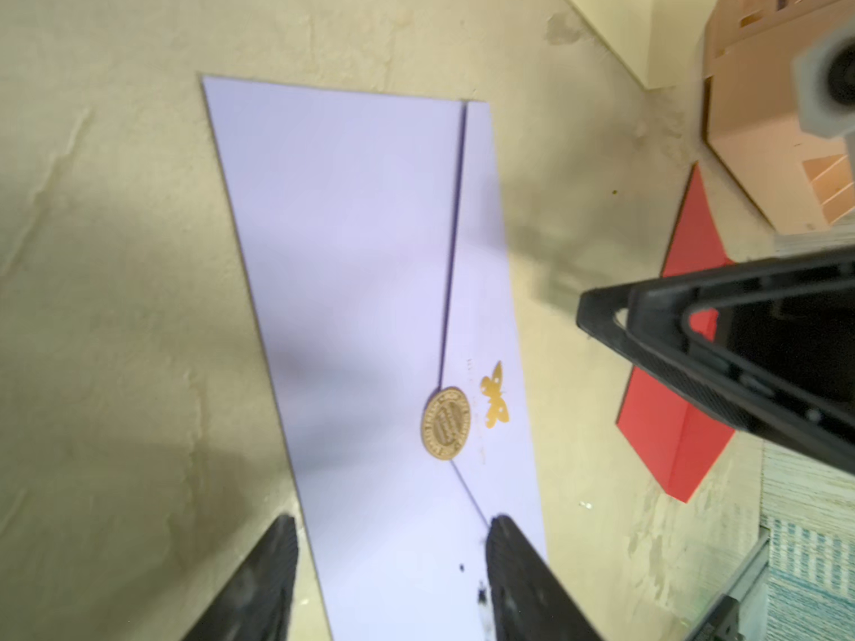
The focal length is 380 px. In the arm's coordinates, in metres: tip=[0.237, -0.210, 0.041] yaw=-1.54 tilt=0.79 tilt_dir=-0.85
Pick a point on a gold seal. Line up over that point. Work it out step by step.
Gold seal: pixel (446, 418)
Going straight down, the gripper lands at: (340, 492)
Gap right in the picture ≈ 0.045 m
Gap up in the picture ≈ 0.015 m
Picture right, in the arm's axes = (cos(yaw), sin(yaw)) = (cos(-1.54), sin(-1.54)) = (0.031, -1.000)
Picture up, in the arm's axes = (-sin(yaw), cos(yaw)) = (1.000, 0.031)
Move = gap right * picture right + gap up * picture up = 0.045 * (0.031, -1.000) + 0.015 * (1.000, 0.031) = (0.016, -0.045) m
Target = tip + move = (0.237, -0.210) + (0.016, -0.045) = (0.253, -0.255) m
Length of the move = sqrt(0.016^2 + (-0.045)^2) = 0.048 m
Lined up already (within 0.02 m)? 0.048 >= 0.02, so no
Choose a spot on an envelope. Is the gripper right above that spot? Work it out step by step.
Envelope: pixel (364, 190)
Going straight down, the gripper lands at: (340, 492)
Gap right in the picture ≈ 0.008 m
Gap up in the picture ≈ 0.089 m
Picture right, in the arm's axes = (cos(yaw), sin(yaw)) = (cos(-1.54), sin(-1.54)) = (0.031, -1.000)
Picture up, in the arm's axes = (-sin(yaw), cos(yaw)) = (1.000, 0.031)
Move = gap right * picture right + gap up * picture up = 0.008 * (0.031, -1.000) + 0.089 * (1.000, 0.031) = (0.089, -0.005) m
Target = tip + move = (0.237, -0.210) + (0.089, -0.005) = (0.326, -0.215) m
Length of the move = sqrt(0.089^2 + (-0.005)^2) = 0.089 m
Lined up (within 0.02 m)? 0.089 >= 0.02, so no
